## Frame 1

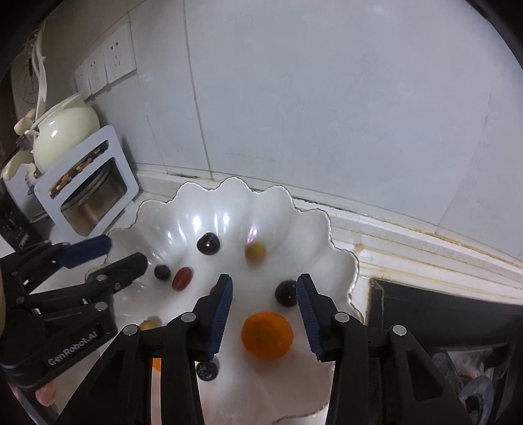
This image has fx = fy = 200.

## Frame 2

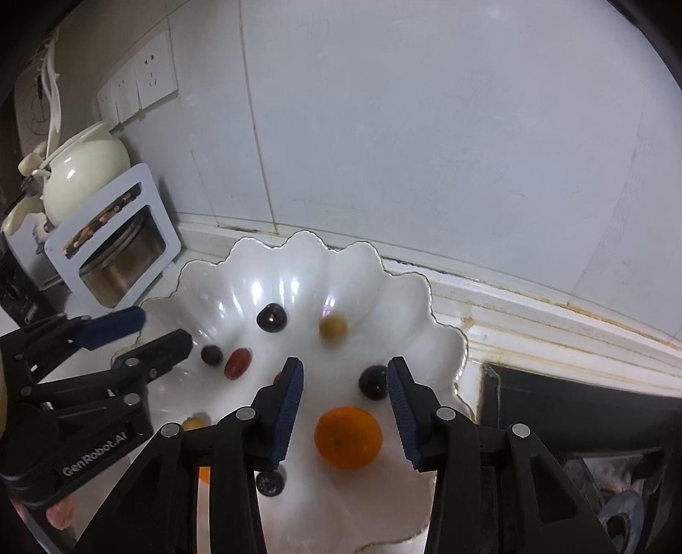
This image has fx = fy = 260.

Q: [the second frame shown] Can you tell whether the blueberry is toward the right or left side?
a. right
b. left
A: b. left
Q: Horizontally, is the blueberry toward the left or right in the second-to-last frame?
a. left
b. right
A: a. left
